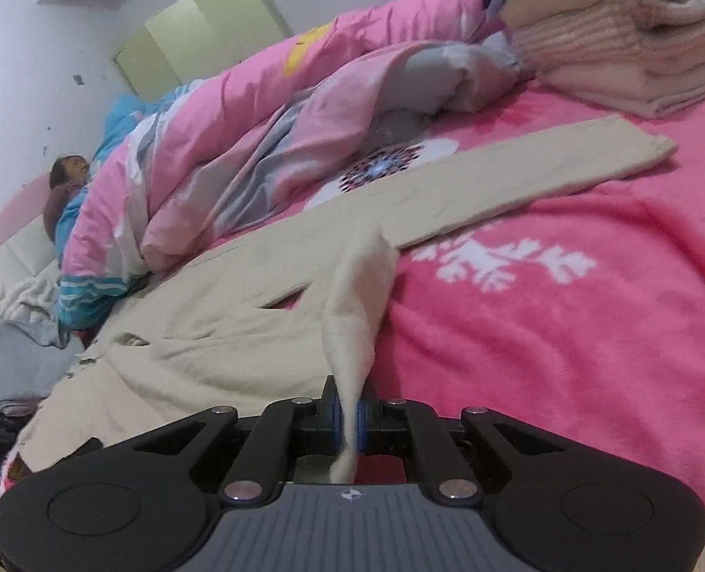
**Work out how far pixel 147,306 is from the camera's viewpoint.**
About 528 mm.

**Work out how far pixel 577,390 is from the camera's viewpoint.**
About 128 mm.

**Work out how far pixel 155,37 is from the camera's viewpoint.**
About 1654 mm.

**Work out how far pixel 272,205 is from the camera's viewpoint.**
About 596 mm.

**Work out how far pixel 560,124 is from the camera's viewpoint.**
About 337 mm.

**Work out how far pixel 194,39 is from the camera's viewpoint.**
About 1725 mm.

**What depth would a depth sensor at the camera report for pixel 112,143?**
778 mm from the camera.

